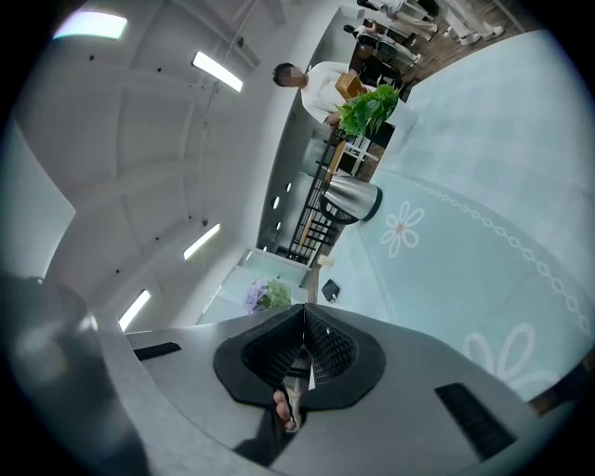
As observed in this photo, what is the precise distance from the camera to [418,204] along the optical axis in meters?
0.281

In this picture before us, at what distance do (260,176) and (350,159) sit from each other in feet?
7.916

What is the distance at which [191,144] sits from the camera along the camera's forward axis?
221.8 cm

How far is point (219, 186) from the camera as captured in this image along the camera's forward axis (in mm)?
3522

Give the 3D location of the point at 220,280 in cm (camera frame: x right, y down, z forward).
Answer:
(-224.7, 116.8, 339.7)

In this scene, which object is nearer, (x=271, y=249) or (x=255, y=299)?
(x=255, y=299)

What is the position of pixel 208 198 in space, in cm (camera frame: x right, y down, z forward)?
(-267.2, -108.9, 343.9)

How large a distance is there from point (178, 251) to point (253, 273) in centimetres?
210.8

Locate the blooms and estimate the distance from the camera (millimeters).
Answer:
[269,296], 347 millimeters

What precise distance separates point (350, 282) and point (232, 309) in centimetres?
346.9

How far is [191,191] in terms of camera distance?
9.229 feet

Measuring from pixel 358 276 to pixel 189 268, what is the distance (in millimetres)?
4125

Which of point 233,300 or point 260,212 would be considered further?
point 260,212

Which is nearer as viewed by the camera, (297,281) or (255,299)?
(255,299)

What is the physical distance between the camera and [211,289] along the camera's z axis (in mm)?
3112

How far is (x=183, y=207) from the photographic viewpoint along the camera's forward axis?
9.116 feet

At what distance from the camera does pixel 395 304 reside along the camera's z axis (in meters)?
0.254

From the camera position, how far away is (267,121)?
2.813 m
